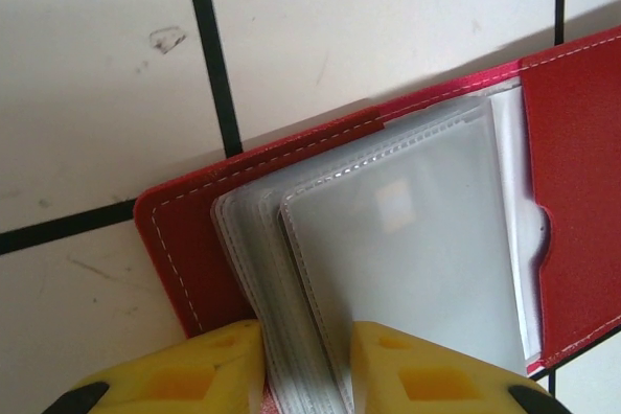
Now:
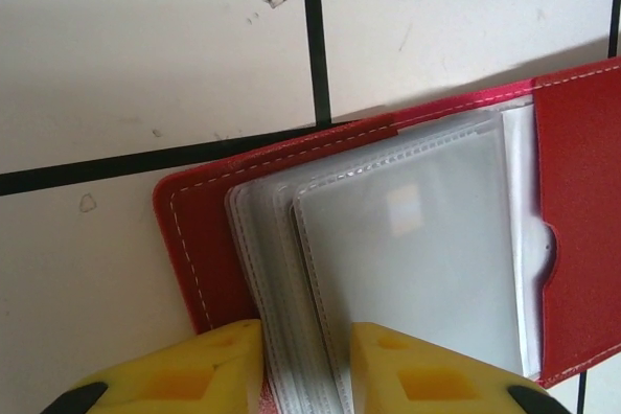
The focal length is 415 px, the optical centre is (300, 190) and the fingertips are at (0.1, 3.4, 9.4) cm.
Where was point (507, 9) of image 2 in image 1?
[437, 25]
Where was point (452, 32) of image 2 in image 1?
[377, 57]
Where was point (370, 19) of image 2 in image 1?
[281, 53]
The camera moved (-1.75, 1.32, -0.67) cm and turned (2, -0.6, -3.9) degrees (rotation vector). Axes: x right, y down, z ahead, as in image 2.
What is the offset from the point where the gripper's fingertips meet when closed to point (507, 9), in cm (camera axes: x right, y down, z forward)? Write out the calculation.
Same point in image 1: (437, 25)
Lens distortion: small
Corrected for the turn = (437, 25) rotated by (-2, 0.6, 3.9) degrees = (450, 51)
Shift in x = 450 - 507 = -57 px
Pixels from centre = 450 - 300 = 150 px
Depth = (focal length * move right - pixels from centre * move ahead) / shift = (415 * (-1.75) - 150 * (-0.67)) / (-57) = (-726.25 - (-100.5)) / (-57) = -625.75 / (-57) = 11.0 cm
Right of the camera ~ 5.6 cm
Down from the camera ~ -4.9 cm
Offset = (right, down, depth) - fingertips = (5.6, -4.9, 11.0) - (0.1, 3.4, 9.4) = (5.5, -8.3, 1.6) cm
Is that point where the fingertips would close? no
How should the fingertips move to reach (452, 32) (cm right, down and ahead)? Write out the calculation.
Same point in image 1: (377, 57)
Lens distortion: small
Corrected for the turn = (377, 57) rotated by (-2, 0.6, 3.9) degrees = (389, 78)
Shift in x = 389 - 452 = -63 px
Pixels from centre = 389 - 300 = 89 px
Depth = (focal length * move right - pixels from centre * move ahead) / shift = (415 * (-1.75) - 89 * (-0.67)) / (-63) = (-726.25 - (-59.63)) / (-63) = -666.62 / (-63) = 10.6 cm
Right of the camera = (x - centre x) * depth / focal length = (452 - 300) * 10.6 / 415 = 3.9 cm
Down from the camera = (y - centre y) * depth / focal length = (32 - 190) * 10.6 / 415 = -4.0 cm
Offset = (right, down, depth) - fingertips = (3.9, -4.0, 10.6) - (0.1, 3.4, 9.4) = (3.8, -7.4, 1.2) cm
Is that point where the fingertips would close? no
